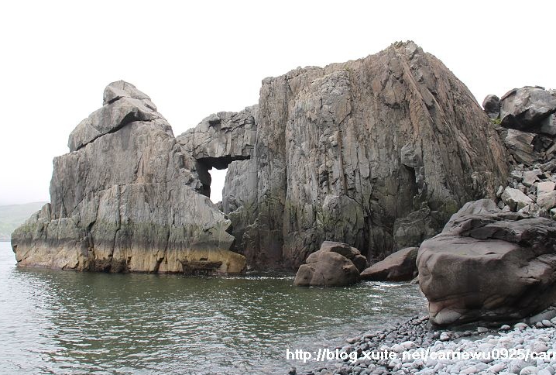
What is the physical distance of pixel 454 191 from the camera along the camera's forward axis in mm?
36801

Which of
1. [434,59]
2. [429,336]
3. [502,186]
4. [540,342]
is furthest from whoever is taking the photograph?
[434,59]

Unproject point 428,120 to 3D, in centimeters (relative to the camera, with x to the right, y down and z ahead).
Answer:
(1189, -530, 3866)

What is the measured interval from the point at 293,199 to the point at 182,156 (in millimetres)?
10914

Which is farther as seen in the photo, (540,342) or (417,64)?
(417,64)

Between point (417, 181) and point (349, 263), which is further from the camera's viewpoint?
point (417, 181)

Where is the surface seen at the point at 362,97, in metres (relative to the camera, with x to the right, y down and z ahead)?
(7.24, -7.71, 41.73)

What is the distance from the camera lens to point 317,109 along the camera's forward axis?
42.3 meters

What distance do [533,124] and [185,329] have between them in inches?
1403

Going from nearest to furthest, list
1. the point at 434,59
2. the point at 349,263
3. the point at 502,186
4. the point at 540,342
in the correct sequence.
the point at 540,342
the point at 349,263
the point at 502,186
the point at 434,59

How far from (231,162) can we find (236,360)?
36.4m

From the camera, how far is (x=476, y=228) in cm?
1674

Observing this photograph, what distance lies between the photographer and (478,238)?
1650 centimetres

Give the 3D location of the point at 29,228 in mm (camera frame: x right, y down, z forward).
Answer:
(-23461, 3908, 46215)

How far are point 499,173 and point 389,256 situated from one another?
41.2ft

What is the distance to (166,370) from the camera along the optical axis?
1329cm

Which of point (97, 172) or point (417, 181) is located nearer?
point (417, 181)

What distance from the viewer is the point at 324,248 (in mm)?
32656

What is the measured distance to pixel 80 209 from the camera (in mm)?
44647

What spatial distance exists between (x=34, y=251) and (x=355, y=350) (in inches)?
1578

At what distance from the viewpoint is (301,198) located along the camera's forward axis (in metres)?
41.8

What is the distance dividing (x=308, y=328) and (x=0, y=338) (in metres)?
10.7

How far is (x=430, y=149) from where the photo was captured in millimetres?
37840
